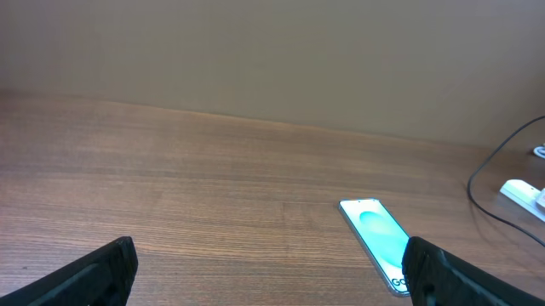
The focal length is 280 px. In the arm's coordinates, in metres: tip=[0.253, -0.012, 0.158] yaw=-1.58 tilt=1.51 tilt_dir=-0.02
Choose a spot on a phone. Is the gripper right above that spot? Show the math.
Phone: pixel (383, 237)
Spot straight below the gripper: below the image
Error right in the image: about 0.173 m
Error up in the image: about 0.187 m
Image right, in the arm's axes = (cos(yaw), sin(yaw)) = (cos(-1.58), sin(-1.58)) = (-0.009, -1.000)
Image up, in the arm's axes = (-sin(yaw), cos(yaw)) = (1.000, -0.009)
Move = error right * image right + error up * image up = 0.173 * (-0.009, -1.000) + 0.187 * (1.000, -0.009) = (0.185, -0.175) m
Target = tip + move = (0.253, -0.012) + (0.185, -0.175) = (0.438, -0.187) m
Length of the move = sqrt(0.185^2 + (-0.175)^2) = 0.255 m
Lined up (within 0.02 m)? 0.255 >= 0.02, so no
